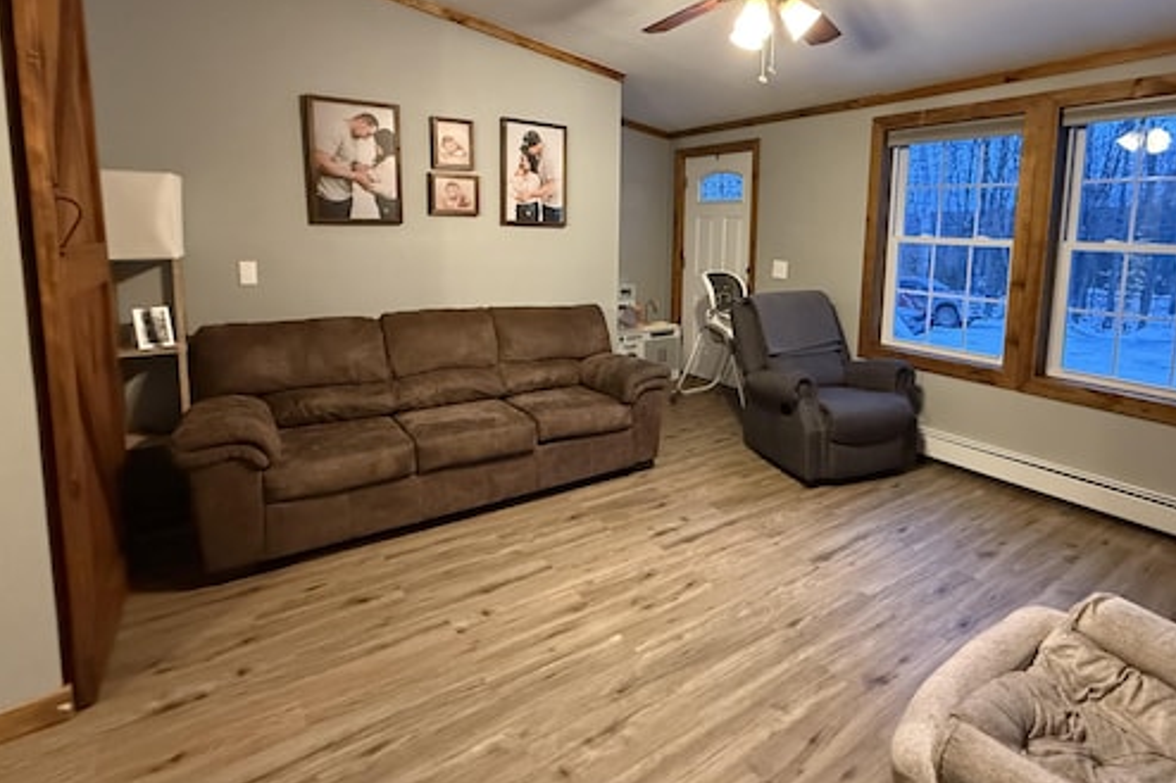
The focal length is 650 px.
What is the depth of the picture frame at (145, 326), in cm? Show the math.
Edges: (139, 307), (147, 350)
Actual size ≈ 18.9 cm
Size in the image = √((147 - 139)² + (350 - 307)²) = 44 px
Distance = focal length · actual size / size in the image = 650 · 18.9 / 44 = 279.2 cm
